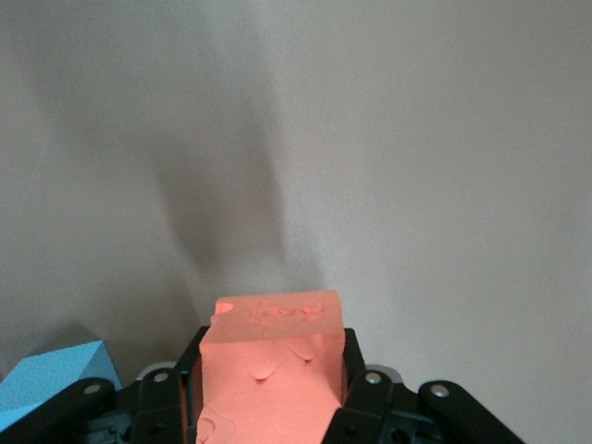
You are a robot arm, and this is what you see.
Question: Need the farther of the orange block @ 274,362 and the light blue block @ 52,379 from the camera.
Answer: Between the light blue block @ 52,379 and the orange block @ 274,362, the one that lies farther from the camera is the light blue block.

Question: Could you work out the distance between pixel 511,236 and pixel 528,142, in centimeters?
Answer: The estimated distance from pixel 528,142 to pixel 511,236 is 8 cm.

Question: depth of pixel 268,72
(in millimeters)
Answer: The distance from the camera to pixel 268,72 is 238 mm.

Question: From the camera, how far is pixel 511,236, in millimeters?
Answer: Pixel 511,236 lies at roughly 303 mm from the camera.

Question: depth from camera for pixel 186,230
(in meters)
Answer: Measured from the camera, pixel 186,230 is 0.26 m away.

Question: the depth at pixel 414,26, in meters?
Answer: Seen from the camera, pixel 414,26 lies at a depth of 0.24 m.

